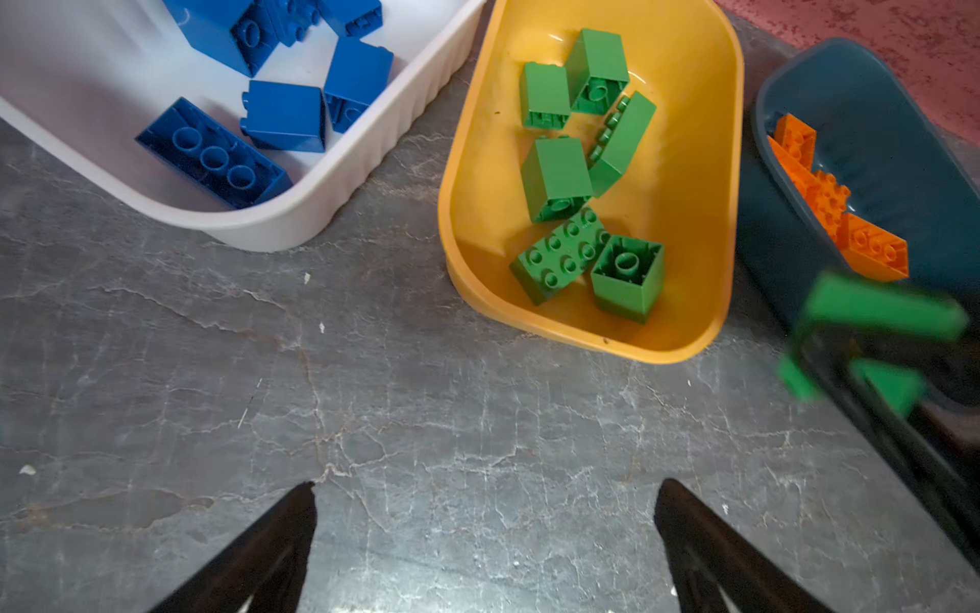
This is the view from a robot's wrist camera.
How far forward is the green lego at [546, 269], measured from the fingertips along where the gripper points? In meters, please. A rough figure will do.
The gripper's remaining advance to be level with the green lego at [546, 269] is 0.14 meters.
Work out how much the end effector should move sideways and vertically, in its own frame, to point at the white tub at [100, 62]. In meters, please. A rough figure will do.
In the end effector's frame, pointing the fingers straight at the white tub at [100, 62] calls for a shift of 0.21 meters left and 0.11 meters up.
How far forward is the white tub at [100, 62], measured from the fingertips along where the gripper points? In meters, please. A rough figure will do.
The gripper's remaining advance to be level with the white tub at [100, 62] is 0.16 meters.
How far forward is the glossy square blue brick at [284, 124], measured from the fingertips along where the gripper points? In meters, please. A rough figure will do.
The gripper's remaining advance to be level with the glossy square blue brick at [284, 124] is 0.16 meters.
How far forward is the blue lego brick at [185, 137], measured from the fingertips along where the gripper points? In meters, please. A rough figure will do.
The gripper's remaining advance to be level with the blue lego brick at [185, 137] is 0.14 meters.
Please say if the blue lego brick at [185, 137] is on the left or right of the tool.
With respect to the fingers, the blue lego brick at [185, 137] is located on the left.
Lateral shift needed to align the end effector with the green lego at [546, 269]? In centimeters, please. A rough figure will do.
The lateral move that lines the hand up with the green lego at [546, 269] is 4 centimeters right.
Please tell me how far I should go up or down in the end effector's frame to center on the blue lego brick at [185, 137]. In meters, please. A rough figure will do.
In the gripper's own frame, the vertical correction needed to align with the blue lego brick at [185, 137] is 0.08 meters up.
